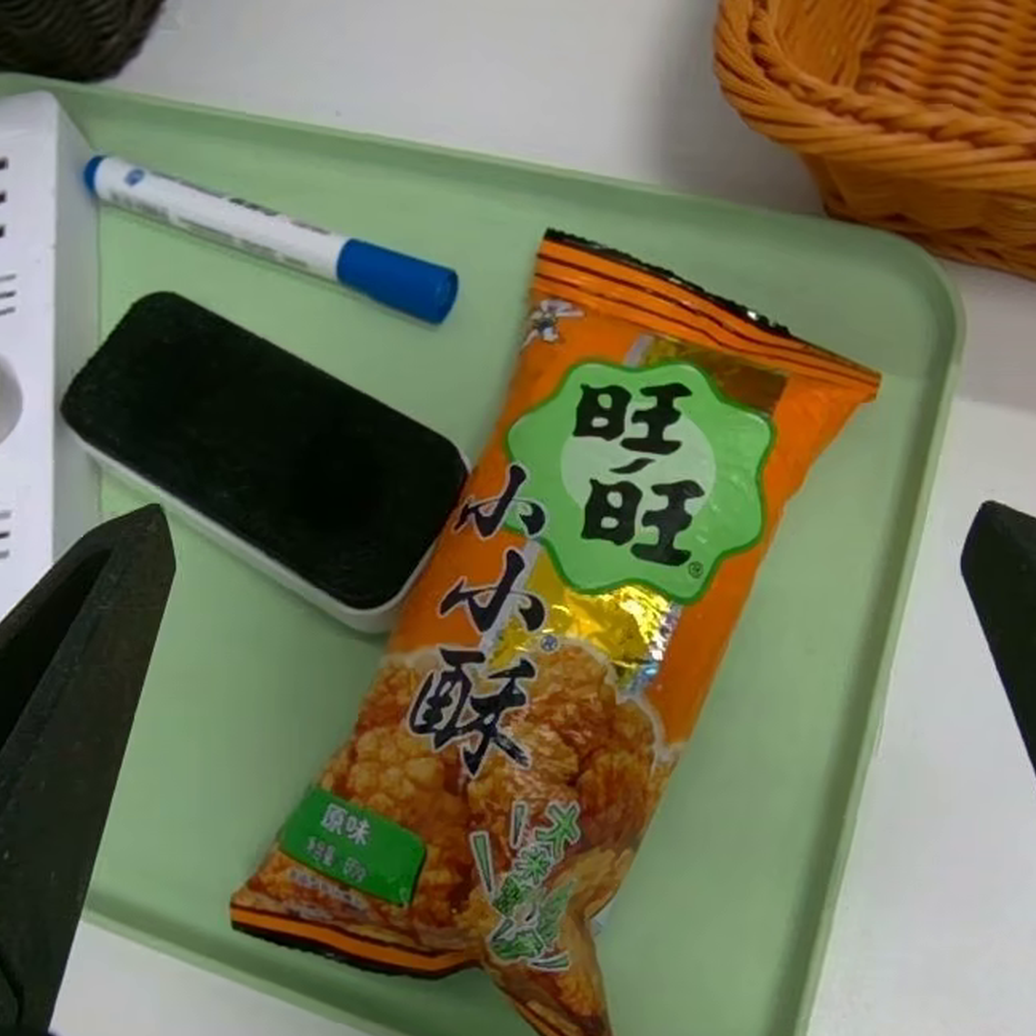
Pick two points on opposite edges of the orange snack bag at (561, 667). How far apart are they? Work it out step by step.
True size: about 21.0 cm
Edge pixels: (424, 977), (726, 298)
Size in pixels = sqrt((726 - 424)^2 + (977 - 298)^2) = 743 px
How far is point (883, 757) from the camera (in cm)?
28.2
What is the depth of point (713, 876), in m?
0.28
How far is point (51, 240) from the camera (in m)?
0.34
